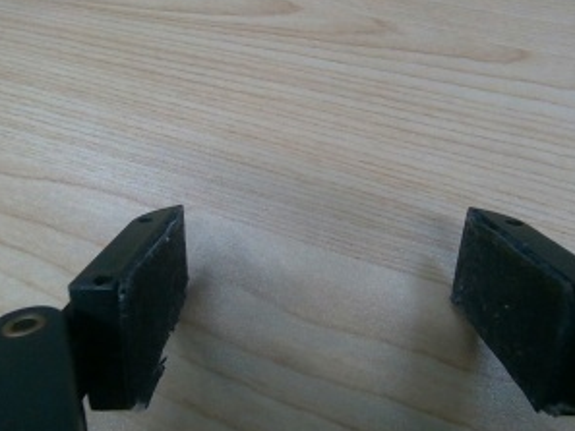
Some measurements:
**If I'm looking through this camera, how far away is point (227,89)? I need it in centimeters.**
13.6 cm.

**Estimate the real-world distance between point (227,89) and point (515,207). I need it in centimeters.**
9.3 cm

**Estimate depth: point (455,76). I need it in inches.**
Point (455,76) sits about 5.5 in away.

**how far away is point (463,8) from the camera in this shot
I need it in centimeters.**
I'd estimate 15.7 cm.

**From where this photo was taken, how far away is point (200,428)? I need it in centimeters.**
8.9 cm or so.

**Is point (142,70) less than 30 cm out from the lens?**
yep

